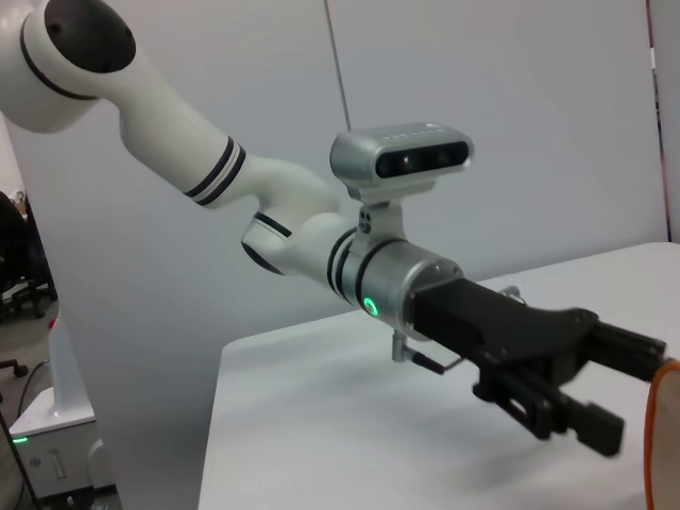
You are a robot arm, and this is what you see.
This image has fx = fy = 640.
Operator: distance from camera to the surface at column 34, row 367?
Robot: Its depth is about 3081 millimetres.
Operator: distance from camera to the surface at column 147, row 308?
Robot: Its depth is about 823 millimetres.
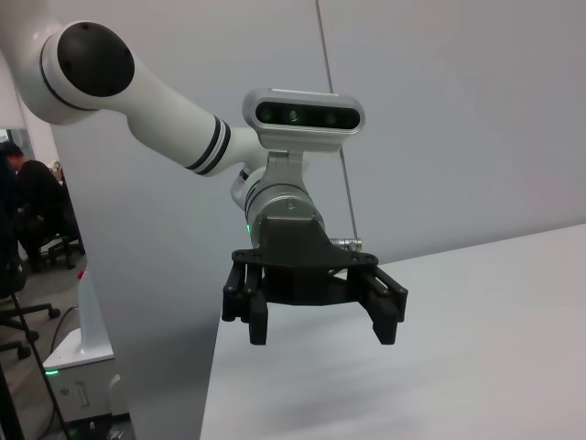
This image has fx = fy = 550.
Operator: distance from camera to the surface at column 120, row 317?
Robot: Its depth is about 844 millimetres.
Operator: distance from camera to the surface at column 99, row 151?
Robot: Its depth is about 788 millimetres.
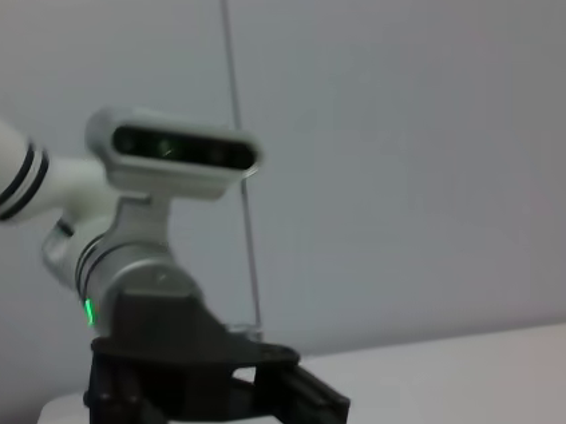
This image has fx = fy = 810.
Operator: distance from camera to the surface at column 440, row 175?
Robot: Its depth is about 848 millimetres.
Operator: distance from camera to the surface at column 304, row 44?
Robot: Its depth is about 800 millimetres.
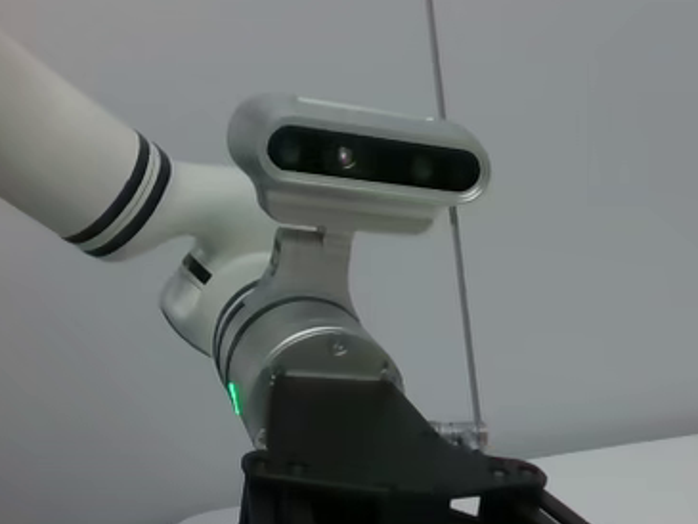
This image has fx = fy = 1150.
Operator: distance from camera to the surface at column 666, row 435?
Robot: Its depth is about 836 millimetres.
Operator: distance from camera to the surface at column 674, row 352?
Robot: Its depth is about 826 millimetres.
